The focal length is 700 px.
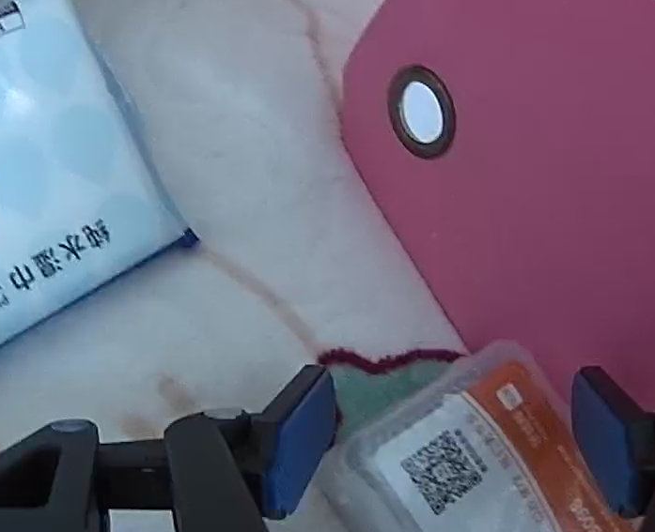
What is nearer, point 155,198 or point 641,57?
point 641,57

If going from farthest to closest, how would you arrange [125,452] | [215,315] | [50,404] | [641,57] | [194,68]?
1. [194,68]
2. [215,315]
3. [50,404]
4. [641,57]
5. [125,452]

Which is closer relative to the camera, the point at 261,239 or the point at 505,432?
the point at 505,432

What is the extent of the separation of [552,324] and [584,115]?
0.183 feet

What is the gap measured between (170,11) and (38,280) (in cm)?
9.7

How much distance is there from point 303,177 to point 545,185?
0.242 feet

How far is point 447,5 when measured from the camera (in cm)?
16.1

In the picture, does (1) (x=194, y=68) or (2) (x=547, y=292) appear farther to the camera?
(1) (x=194, y=68)

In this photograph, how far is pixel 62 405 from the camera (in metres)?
0.152

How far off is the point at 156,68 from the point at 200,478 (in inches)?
5.50

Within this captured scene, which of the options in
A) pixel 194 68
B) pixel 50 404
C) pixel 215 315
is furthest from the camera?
pixel 194 68

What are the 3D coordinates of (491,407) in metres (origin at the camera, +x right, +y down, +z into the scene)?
(0.038, 0.034, 0.161)

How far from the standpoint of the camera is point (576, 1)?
13.2cm

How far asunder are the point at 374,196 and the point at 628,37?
100 mm

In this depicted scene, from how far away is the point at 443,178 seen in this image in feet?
0.604

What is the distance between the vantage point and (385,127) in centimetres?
19.6

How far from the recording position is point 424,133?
0.184 meters

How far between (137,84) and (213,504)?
0.461ft

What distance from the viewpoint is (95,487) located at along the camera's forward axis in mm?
84

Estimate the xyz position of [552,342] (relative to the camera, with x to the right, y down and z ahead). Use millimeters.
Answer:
(57, 20, 172)

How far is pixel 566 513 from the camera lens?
0.155m

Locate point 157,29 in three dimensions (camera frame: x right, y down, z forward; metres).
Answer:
(-0.053, -0.069, 0.198)

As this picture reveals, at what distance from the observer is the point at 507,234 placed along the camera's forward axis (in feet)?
0.564
